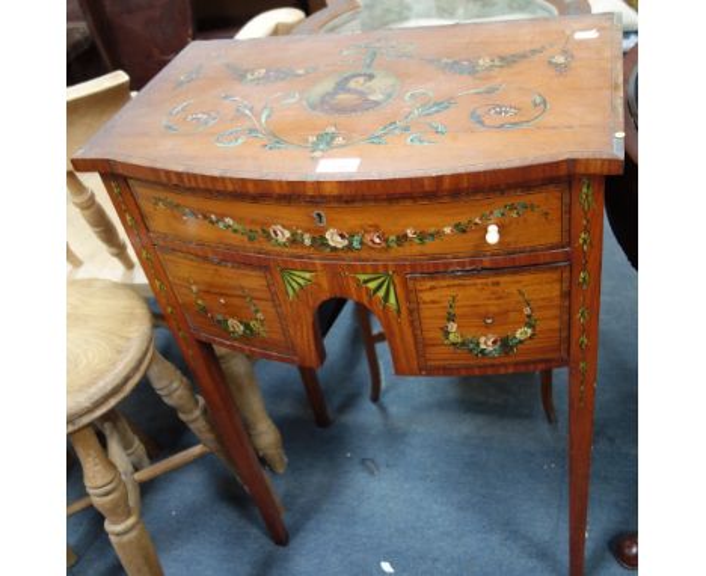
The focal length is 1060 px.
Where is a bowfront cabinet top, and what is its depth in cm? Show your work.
Position in the image: (377, 110)
Endpoints: (74, 160), (617, 92)
Size in the image = sqrt((617 - 74)^2 + (160 - 92)^2) = 547 px
Physical size ≈ 57.8 cm
Depth = focal length * physical size / size in the image = 1060 * 57.8 / 547 = 112.0 cm
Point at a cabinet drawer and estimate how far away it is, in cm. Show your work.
Position in the image: (364, 223)
Endpoints: (147, 220), (566, 226)
Size in the image = sqrt((566 - 147)^2 + (226 - 220)^2) = 419 px
Physical size ≈ 42.3 cm
Depth = focal length * physical size / size in the image = 1060 * 42.3 / 419 = 107.0 cm
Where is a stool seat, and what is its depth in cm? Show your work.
Position in the image: (103, 347)
Endpoints: (91, 421), (113, 282)
Size in the image = sqrt((113 - 91)^2 + (421 - 282)^2) = 141 px
Physical size ≈ 17.0 cm
Depth = focal length * physical size / size in the image = 1060 * 17.0 / 141 = 127.8 cm
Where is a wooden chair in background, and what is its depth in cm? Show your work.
Position in the image: (118, 255)
Endpoints: (67, 89), (278, 472)
Size in the image = sqrt((278 - 67)^2 + (472 - 89)^2) = 437 px
Physical size ≈ 63.7 cm
Depth = focal length * physical size / size in the image = 1060 * 63.7 / 437 = 154.5 cm
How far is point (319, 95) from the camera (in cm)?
117.2
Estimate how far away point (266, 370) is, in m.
1.940
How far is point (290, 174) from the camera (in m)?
1.046
